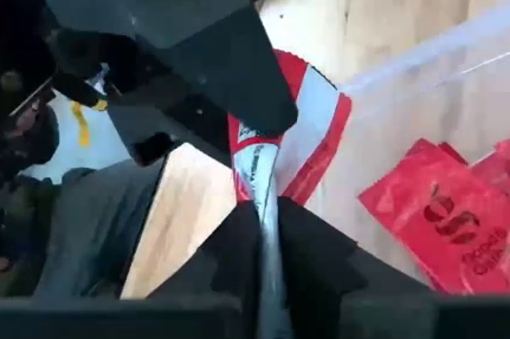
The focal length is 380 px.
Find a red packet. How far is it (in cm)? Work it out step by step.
Position in the image: (445, 213)
Edge pixels: (400, 162), (503, 273)
Apparent size = sqrt((503 - 400)^2 + (273 - 162)^2) = 151 px
Actual size: about 6.7 cm
Distance from the camera = focal length * actual size / apparent size = 380 * 6.7 / 151 = 16.9 cm
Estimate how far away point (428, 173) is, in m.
0.192
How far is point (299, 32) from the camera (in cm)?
36.9
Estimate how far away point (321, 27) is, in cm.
34.5
